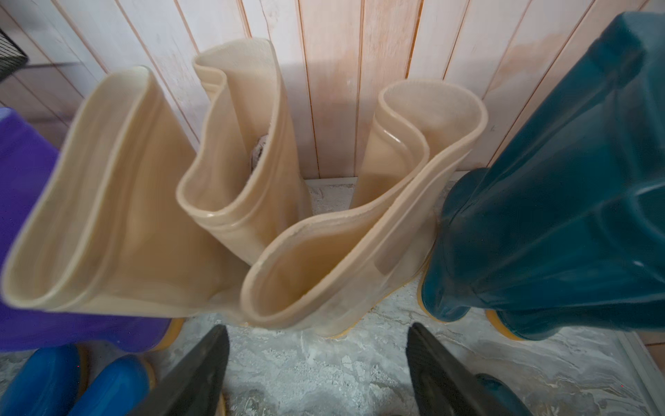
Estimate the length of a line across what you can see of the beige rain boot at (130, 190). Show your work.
True span ≈ 16.4 cm
Opposite edges: (122, 314), (138, 67)
Span in pixels = √((138 - 122)² + (314 - 67)²) = 248 px
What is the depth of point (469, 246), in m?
0.219
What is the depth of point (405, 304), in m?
0.325
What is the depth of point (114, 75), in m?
0.174
